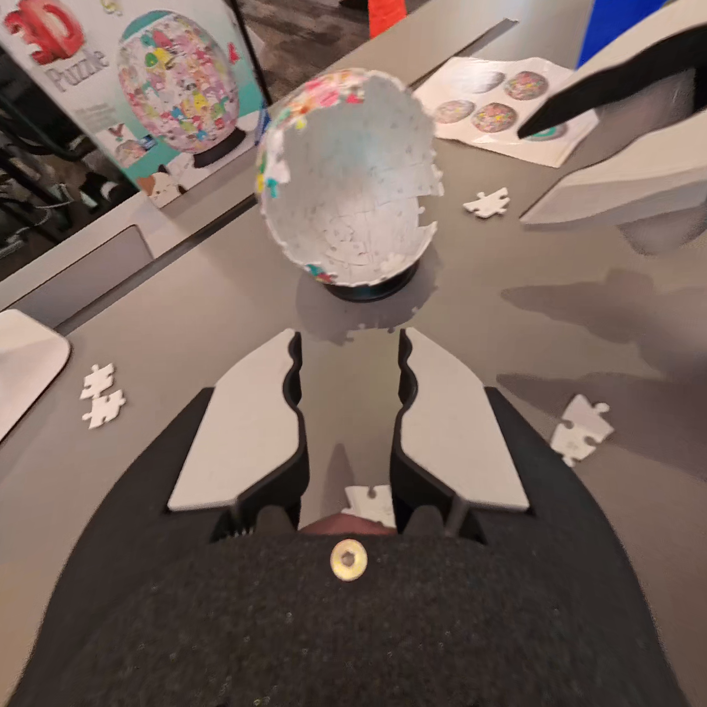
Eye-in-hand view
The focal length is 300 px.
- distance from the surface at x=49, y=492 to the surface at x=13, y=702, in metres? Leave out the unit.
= 0.298
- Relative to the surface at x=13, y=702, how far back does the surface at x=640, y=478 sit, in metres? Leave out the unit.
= 0.125
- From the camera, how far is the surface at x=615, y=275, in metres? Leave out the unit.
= 0.216
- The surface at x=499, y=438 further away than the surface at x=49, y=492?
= no
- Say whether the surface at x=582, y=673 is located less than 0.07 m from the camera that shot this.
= yes
